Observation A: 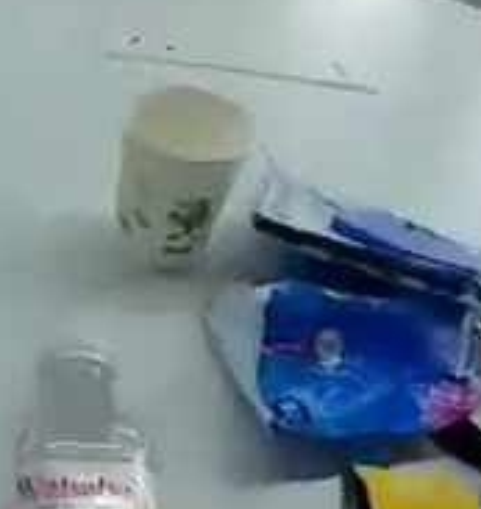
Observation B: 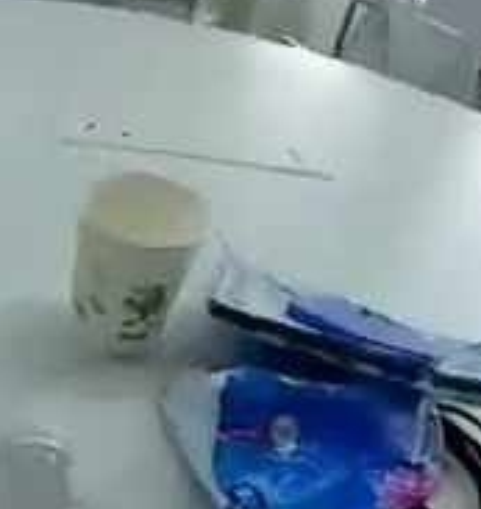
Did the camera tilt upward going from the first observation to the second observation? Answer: yes
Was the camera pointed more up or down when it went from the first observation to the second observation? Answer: up
